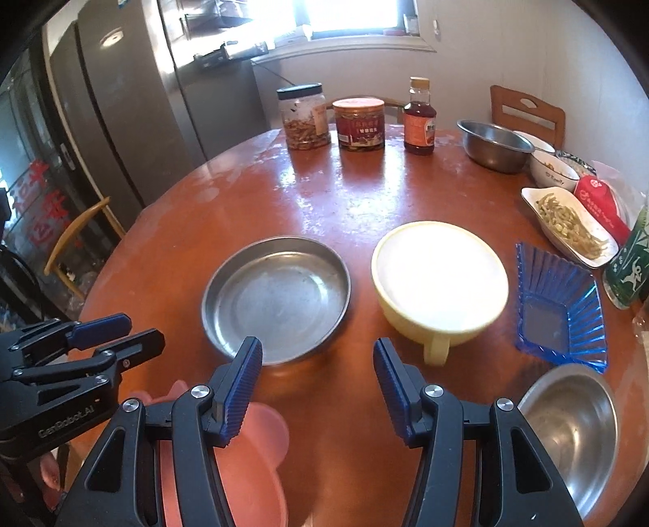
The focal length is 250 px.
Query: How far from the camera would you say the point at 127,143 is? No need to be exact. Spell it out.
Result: Seven hundred sixteen millimetres.
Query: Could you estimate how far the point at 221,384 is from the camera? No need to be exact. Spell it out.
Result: Eighty millimetres.
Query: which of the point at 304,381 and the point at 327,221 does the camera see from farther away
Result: The point at 327,221.
